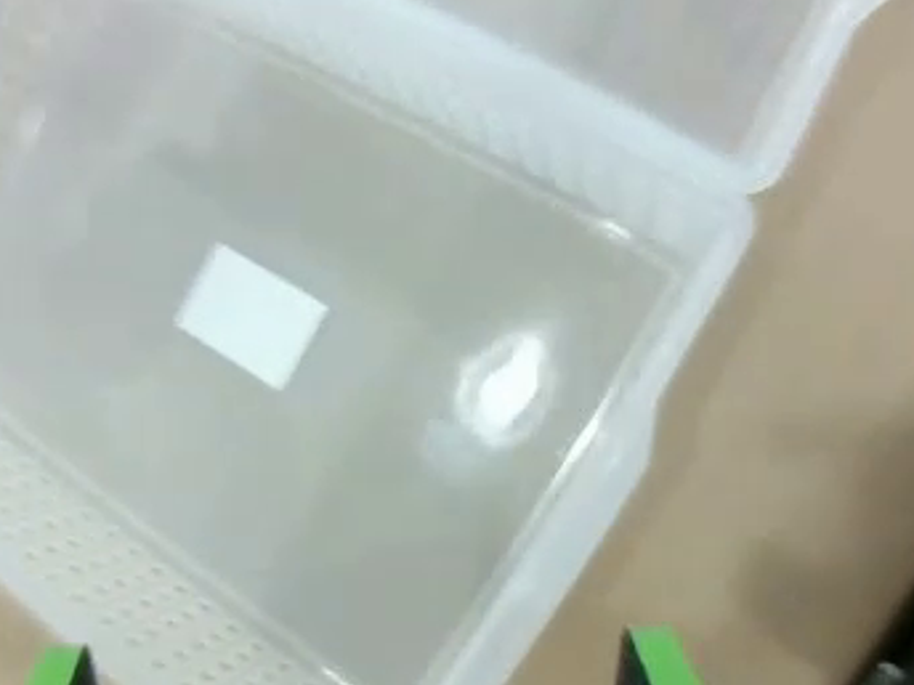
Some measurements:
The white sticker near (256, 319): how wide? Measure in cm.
3.5 centimetres.

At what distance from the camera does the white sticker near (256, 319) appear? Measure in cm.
34.7 centimetres.

